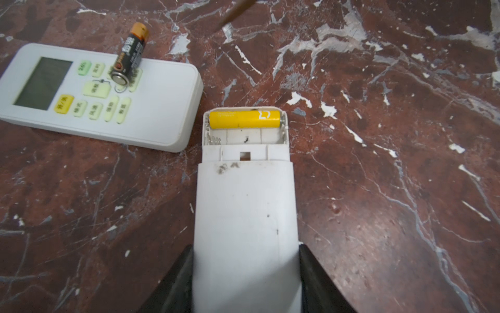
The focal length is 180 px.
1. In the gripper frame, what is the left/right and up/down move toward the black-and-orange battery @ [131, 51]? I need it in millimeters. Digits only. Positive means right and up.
[-71, 93]
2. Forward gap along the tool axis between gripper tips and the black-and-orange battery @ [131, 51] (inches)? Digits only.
2.5
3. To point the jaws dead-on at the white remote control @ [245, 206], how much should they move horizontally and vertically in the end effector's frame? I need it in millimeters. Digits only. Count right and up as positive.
[-1, 28]
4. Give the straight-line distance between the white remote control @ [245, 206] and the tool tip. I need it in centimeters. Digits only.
2.8
